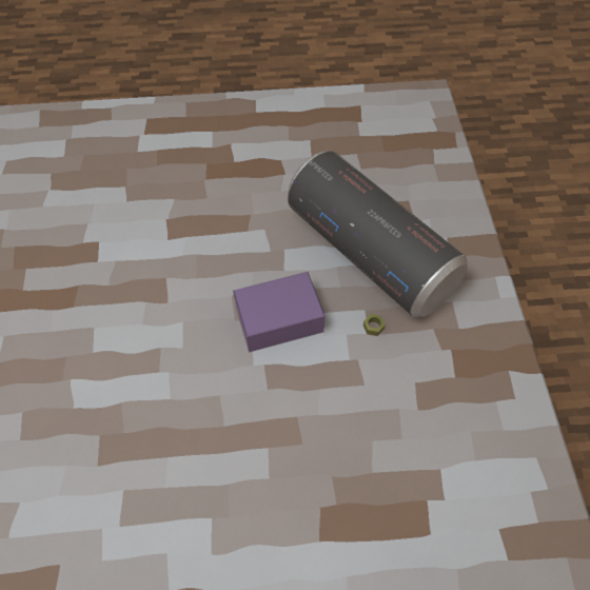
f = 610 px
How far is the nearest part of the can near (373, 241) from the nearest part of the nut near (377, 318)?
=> 1.4cm
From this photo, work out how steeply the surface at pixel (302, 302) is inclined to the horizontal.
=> 0°
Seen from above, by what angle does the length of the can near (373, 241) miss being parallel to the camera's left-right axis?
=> 49°
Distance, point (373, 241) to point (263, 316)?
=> 8.8cm
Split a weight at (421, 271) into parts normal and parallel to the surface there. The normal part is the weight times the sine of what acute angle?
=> 59°
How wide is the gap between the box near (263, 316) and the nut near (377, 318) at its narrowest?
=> 2.8cm
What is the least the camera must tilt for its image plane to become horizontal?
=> 32°
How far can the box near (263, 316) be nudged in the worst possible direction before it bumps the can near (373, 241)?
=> 3.0cm
